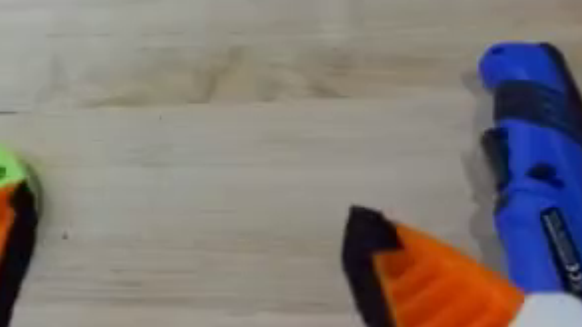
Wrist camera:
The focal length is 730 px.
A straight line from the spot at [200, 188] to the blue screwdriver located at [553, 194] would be 19 centimeters long.
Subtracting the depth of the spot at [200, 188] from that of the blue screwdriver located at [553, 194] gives -7 centimeters.
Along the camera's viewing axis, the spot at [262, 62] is 48 centimeters out.
